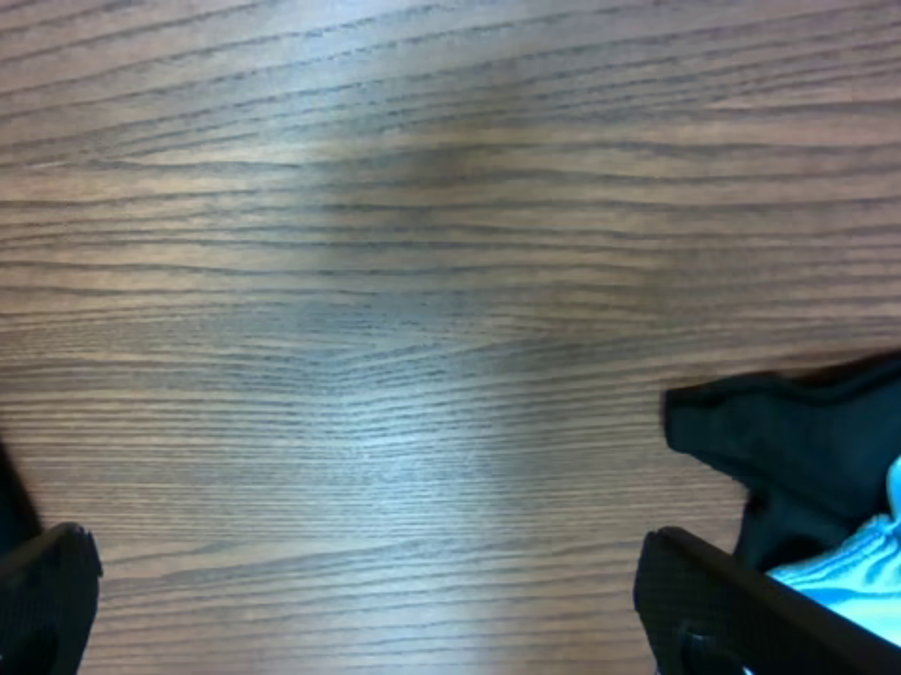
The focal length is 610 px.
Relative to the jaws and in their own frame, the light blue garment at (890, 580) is 19.5 cm to the right, 10.5 cm down and 9.6 cm forward.
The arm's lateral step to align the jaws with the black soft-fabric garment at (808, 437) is 15.0 cm to the right.
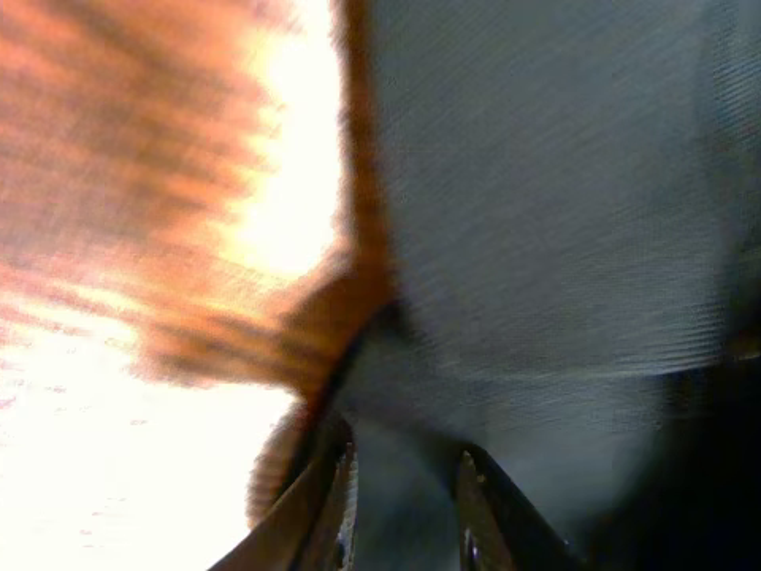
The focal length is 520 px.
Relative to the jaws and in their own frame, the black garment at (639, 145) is 4.3 cm to the right, 5.4 cm up and 2.6 cm forward.
